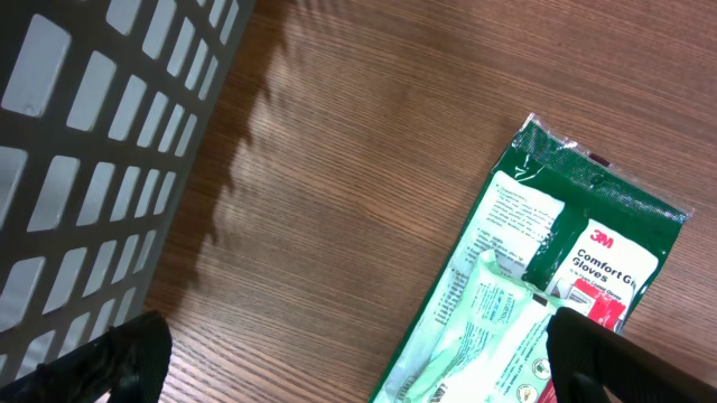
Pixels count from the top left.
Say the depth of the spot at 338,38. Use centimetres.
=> 26.9 cm
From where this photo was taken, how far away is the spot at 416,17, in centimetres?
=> 27.0 cm
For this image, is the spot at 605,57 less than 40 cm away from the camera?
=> Yes
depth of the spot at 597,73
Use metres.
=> 0.269 m
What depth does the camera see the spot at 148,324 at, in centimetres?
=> 8.4 cm
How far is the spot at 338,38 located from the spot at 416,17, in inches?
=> 2.4 in
